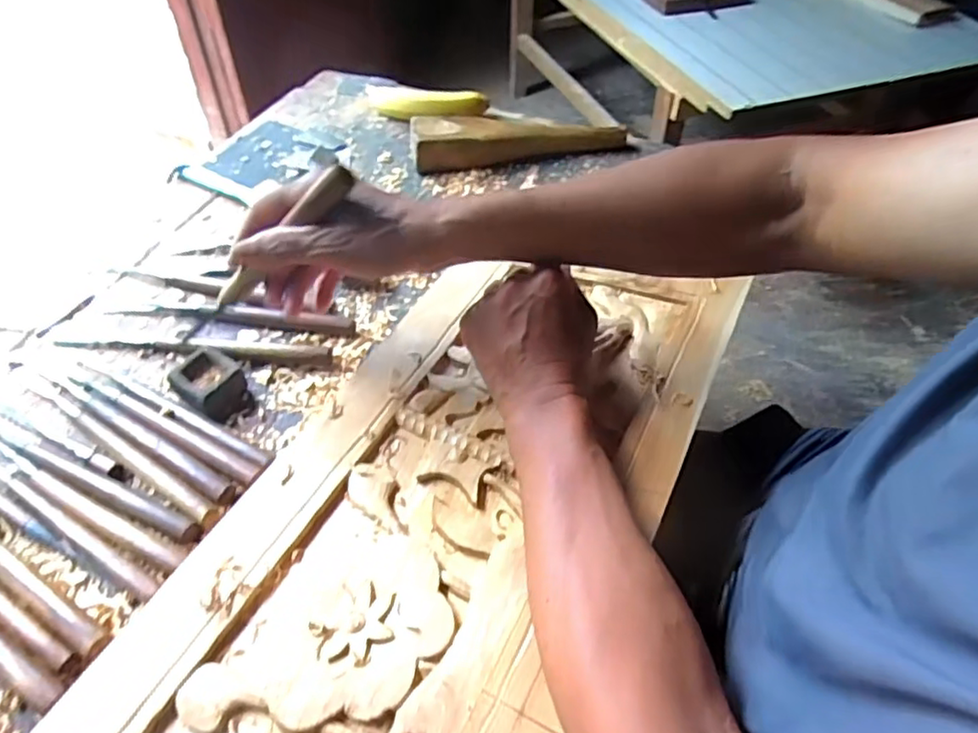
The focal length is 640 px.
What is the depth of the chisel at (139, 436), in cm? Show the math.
Endpoints: (55, 381), (233, 499)
True size: about 17.5 cm
Size in the image = sqrt((233 - 55)^2 + (499 - 381)^2) = 214 px
Distance from the camera = focal length * true size / size in the image = 640 * 17.5 / 214 = 52.3 cm
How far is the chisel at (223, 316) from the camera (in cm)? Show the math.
Endpoints: (124, 306), (356, 327)
True size: about 22.3 cm
Size in the image = sqrt((356 - 124)^2 + (327 - 306)^2) = 233 px
Distance from the camera = focal length * true size / size in the image = 640 * 22.3 / 233 = 61.3 cm
